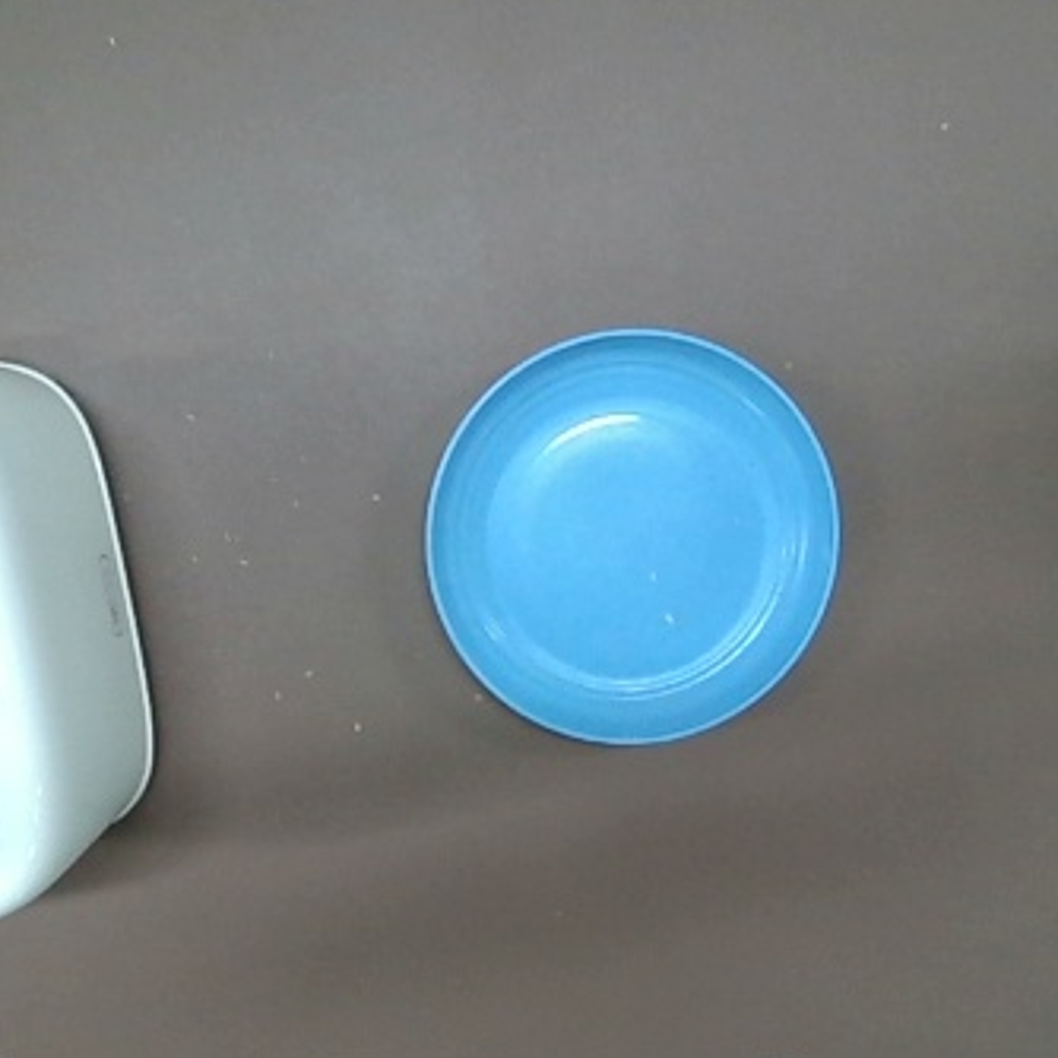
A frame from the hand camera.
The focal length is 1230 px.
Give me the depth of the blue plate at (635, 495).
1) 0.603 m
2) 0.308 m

1

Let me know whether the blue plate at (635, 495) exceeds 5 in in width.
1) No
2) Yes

2

